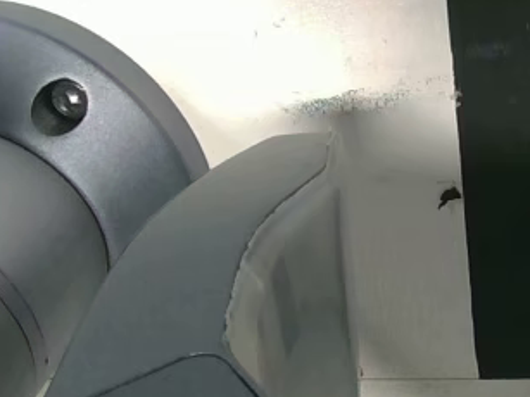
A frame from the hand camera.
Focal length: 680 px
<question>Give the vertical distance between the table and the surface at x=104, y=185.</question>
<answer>Its height is 19 mm.</answer>
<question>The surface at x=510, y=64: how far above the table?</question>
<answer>It's 0 mm up.</answer>
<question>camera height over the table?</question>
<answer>It's 148 mm up.</answer>
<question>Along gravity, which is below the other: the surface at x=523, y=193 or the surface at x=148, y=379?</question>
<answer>The surface at x=523, y=193 is lower.</answer>
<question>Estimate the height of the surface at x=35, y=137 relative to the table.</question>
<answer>Its height is 22 mm.</answer>
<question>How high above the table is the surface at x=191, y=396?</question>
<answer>It's 102 mm up.</answer>
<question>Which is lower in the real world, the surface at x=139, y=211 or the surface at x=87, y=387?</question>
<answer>The surface at x=139, y=211 is lower.</answer>
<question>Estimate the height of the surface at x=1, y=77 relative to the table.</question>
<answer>Its height is 17 mm.</answer>
